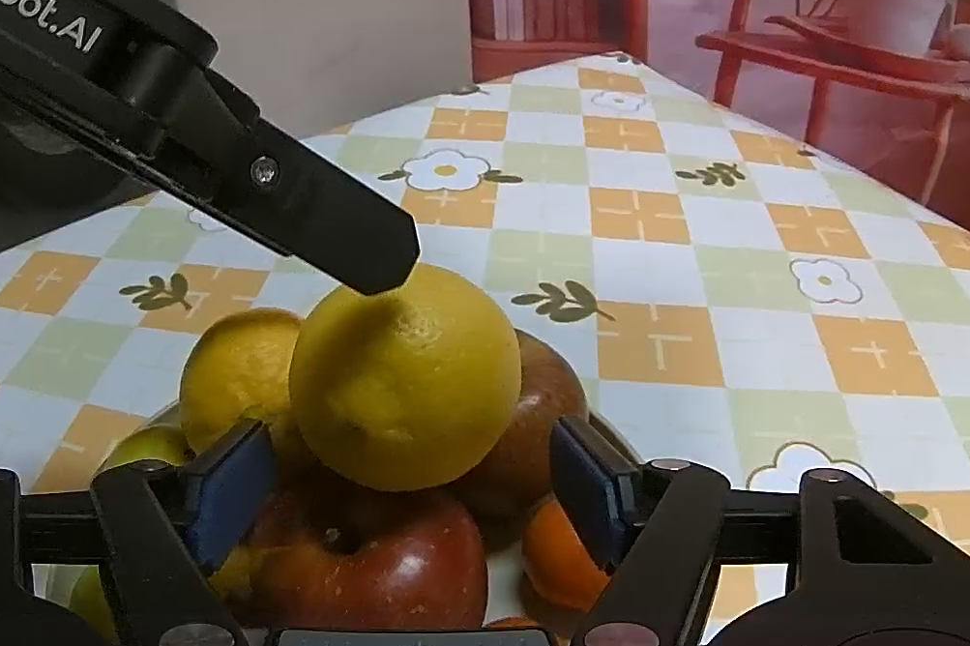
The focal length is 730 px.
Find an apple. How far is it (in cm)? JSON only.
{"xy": [511, 478], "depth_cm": 20.4}
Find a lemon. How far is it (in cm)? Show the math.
Pixel: (403, 386)
Edges: (294, 414), (518, 348)
Apparent size = √((518 − 294)² + (414 − 348)²) = 234 px
True size ≈ 5.0 cm
Distance from the camera = focal length × true size ÷ apparent size = 730 × 5.0 ÷ 234 = 15.6 cm
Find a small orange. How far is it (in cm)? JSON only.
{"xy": [559, 569], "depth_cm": 18.8}
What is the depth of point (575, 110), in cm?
52.0
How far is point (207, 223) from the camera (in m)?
0.417
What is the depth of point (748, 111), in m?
0.814
